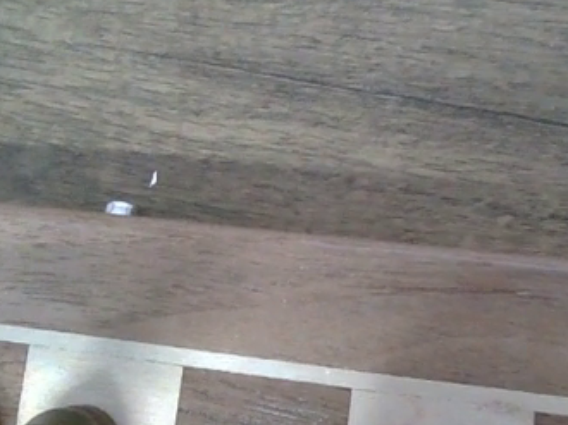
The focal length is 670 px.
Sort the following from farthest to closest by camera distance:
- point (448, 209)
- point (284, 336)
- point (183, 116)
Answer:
point (183, 116) > point (448, 209) > point (284, 336)

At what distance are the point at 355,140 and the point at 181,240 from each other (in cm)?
4.5

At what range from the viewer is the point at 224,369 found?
119mm

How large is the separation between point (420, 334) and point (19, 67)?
119 mm

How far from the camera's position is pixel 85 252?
0.428 feet

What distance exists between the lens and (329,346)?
0.115m

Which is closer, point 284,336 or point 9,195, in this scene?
point 284,336

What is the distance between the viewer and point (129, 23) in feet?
0.546

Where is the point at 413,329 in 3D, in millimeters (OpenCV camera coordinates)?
(22, 20, 111)

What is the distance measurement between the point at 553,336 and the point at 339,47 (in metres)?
0.080

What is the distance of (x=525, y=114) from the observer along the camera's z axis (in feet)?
0.450

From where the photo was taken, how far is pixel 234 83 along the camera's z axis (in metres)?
0.156

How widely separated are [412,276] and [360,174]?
0.037 metres

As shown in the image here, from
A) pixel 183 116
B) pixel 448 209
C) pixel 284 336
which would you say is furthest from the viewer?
pixel 183 116

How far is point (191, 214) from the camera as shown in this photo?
6.03 inches

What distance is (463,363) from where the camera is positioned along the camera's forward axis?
0.354 feet

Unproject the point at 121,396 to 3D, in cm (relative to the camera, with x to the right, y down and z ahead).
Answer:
(-2.9, 3.3, 12.3)

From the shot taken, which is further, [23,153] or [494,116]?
[23,153]

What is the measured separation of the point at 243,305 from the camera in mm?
120

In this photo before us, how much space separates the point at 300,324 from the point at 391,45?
6.7 centimetres

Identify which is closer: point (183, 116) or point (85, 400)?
point (85, 400)

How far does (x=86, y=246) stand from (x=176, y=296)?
0.067 ft

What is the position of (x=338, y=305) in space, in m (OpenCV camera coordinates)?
(0.009, 0.016, 0.116)
